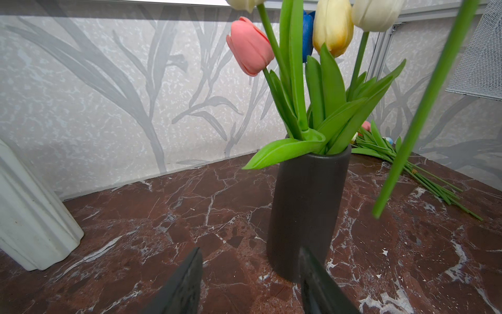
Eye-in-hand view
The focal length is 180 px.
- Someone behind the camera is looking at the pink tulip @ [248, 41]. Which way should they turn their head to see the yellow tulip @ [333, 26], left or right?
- right
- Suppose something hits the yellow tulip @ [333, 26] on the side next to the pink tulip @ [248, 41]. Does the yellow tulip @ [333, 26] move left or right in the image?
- right
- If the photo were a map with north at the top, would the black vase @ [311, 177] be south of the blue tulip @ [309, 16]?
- yes
